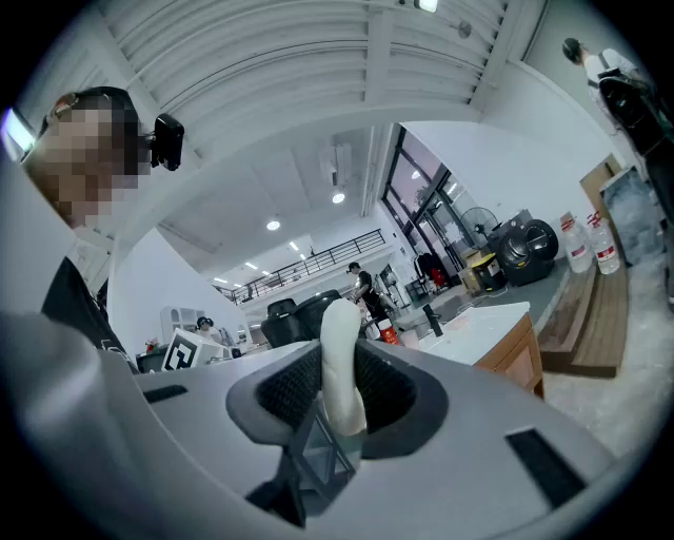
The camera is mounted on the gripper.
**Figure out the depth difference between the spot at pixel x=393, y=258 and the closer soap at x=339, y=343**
approximately 7.09 m

